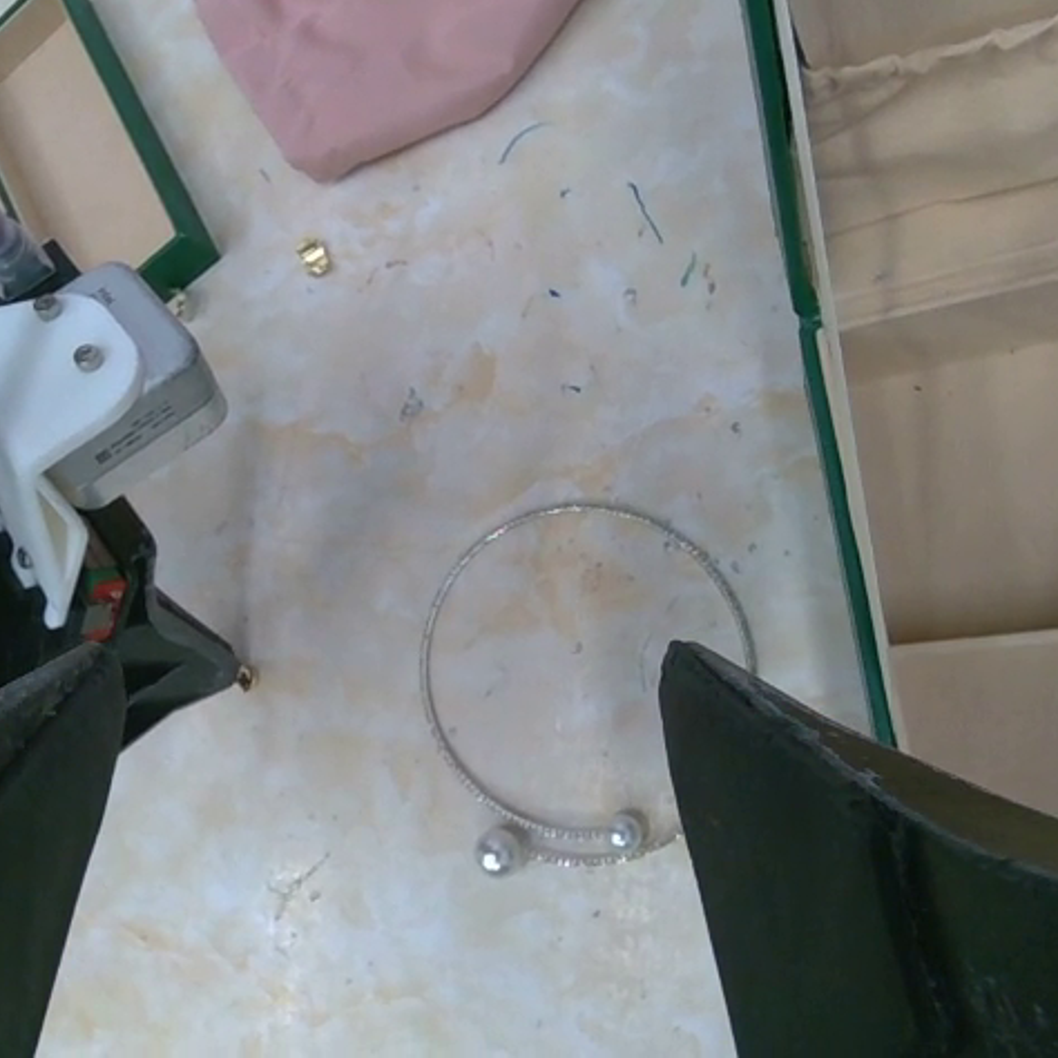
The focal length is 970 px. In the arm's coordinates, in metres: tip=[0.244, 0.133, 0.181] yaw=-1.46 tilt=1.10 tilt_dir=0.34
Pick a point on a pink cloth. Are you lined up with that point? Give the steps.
Pink cloth: at (364, 65)
Going straight down, the gripper lands at: (619, 687)
Gap right in the picture ≈ -0.080 m
Gap up in the picture ≈ 0.223 m
Picture right, in the arm's axes = (cos(yaw), sin(yaw)) = (cos(-1.46), sin(-1.46)) = (0.111, -0.994)
Picture up, in the arm's axes = (-sin(yaw), cos(yaw)) = (0.994, 0.111)
Move = gap right × picture right + gap up × picture up = -0.080 × (0.111, -0.994) + 0.223 × (0.994, 0.111) = (0.213, 0.104) m
Goal = tip + move = (0.244, 0.133) + (0.213, 0.104) = (0.457, 0.237) m
Distance to move = √(0.213² + 0.104²) = 0.237 m
Lined up (within 0.02 m)? 0.237 ≥ 0.02, so no
